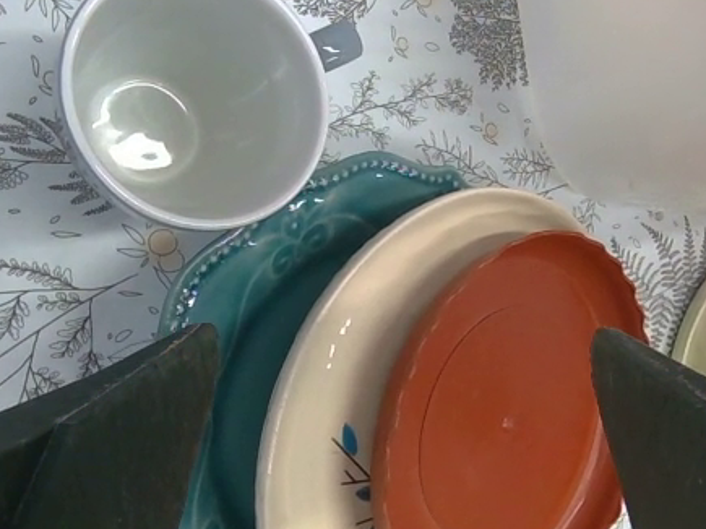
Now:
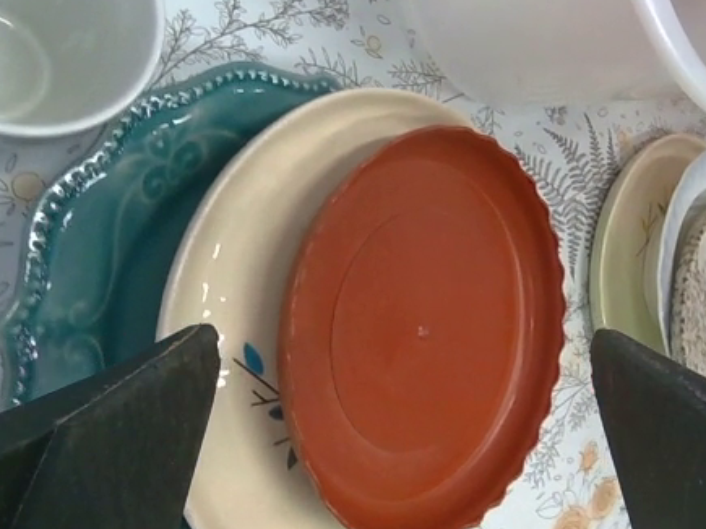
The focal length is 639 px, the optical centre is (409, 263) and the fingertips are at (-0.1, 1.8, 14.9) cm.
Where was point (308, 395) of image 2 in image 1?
[395, 479]
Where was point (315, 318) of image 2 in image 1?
[412, 405]
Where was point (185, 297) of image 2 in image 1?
[301, 377]
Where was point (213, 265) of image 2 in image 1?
[329, 348]
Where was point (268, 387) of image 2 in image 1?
[360, 468]
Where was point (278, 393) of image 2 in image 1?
[368, 476]
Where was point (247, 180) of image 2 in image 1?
[371, 270]
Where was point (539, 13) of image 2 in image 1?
[665, 131]
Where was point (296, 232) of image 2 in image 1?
[406, 320]
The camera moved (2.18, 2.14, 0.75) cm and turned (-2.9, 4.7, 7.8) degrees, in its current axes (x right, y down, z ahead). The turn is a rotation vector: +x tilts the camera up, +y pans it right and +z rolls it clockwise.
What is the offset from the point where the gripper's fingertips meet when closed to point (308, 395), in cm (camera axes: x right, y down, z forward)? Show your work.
In image 1: (395, 479)
Lens distortion: small
Without the rotation = (395, 479) rotated by (2.9, -4.7, -7.8) degrees = (370, 448)
Parallax in x = 370 - 308 = 62 px
Pixels from centre = 370 - 409 = -39 px
Depth = (focal length × move right - pixels from centre × move ahead) / parallax = (639 × 2.18 - (-39) × 0.75) / 62 = (1393.02 - (-29.25)) / 62 = 1422.27 / 62 = 22.9 cm
Right of the camera = (x - centre x) × depth / focal length = (308 - 409) × 22.9 / 639 = -3.6 cm
Down from the camera = (y - centre y) × depth / focal length = (395 - 263) × 22.9 / 639 = 4.7 cm
Offset = (right, down, depth) - fingertips = (-3.6, 4.7, 22.9) - (-0.1, 1.8, 14.9) = (-3.5, 2.9, 8.0) cm
Is that point where the fingertips would close? no
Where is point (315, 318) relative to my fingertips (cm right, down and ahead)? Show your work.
In image 1: (412, 405)
Lens distortion: small
Without the rotation = (412, 405) rotated by (2.9, -4.7, -7.8) degrees = (377, 374)
Parallax in x = 377 - 315 = 62 px
Pixels from centre = 377 - 409 = -32 px
Depth = (focal length × move right - pixels from centre × move ahead) / parallax = (639 × 2.18 - (-32) × 0.75) / 62 = (1393.02 - (-24)) / 62 = 1417.02 / 62 = 22.9 cm
Right of the camera = (x - centre x) × depth / focal length = (315 - 409) × 22.9 / 639 = -3.4 cm
Down from the camera = (y - centre y) × depth / focal length = (318 - 263) × 22.9 / 639 = 2.0 cm
Offset = (right, down, depth) - fingertips = (-3.4, 2.0, 22.9) - (-0.1, 1.8, 14.9) = (-3.3, 0.2, 8.0) cm
Is that point where the fingertips would close? no
